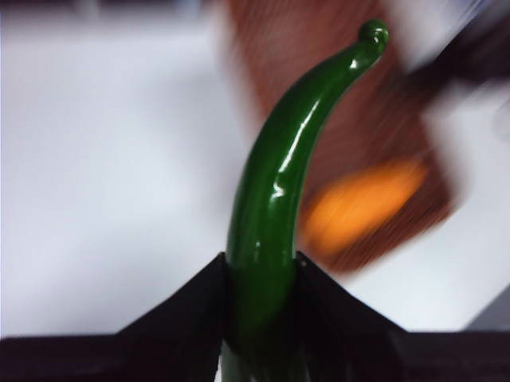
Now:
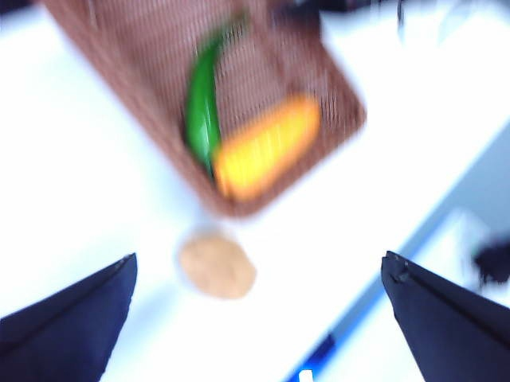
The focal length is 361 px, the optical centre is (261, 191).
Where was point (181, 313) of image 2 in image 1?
hidden
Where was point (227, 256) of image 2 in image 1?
hidden
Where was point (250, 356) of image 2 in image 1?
out of view
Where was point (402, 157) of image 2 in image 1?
[470, 236]
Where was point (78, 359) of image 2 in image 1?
on the gripper
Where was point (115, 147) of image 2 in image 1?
[204, 142]
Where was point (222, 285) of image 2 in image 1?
hidden
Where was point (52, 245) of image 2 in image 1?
[122, 214]
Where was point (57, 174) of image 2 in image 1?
[146, 150]
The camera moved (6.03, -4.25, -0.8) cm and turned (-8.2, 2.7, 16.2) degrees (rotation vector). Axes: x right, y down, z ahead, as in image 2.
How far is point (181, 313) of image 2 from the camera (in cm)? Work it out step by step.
Match in image 1: hidden, so can't triangulate
Depth ≈ 37.6 cm
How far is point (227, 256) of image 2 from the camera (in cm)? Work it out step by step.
Match in image 1: hidden, so can't triangulate
Depth ≈ 39.5 cm
